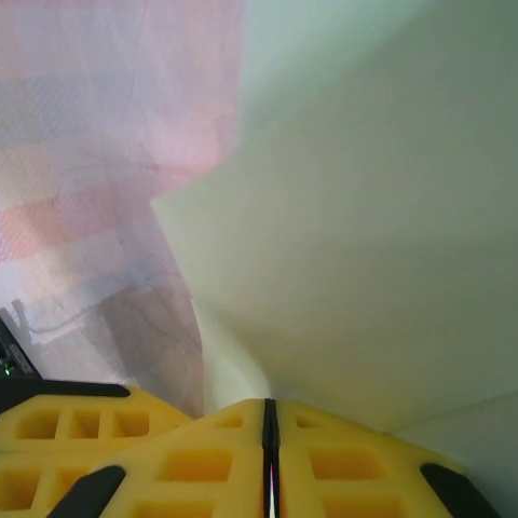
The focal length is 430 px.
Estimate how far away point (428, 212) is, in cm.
5.2
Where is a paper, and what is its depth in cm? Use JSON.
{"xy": [404, 250], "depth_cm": 5.6}
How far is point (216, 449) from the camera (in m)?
0.069
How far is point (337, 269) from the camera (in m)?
0.066
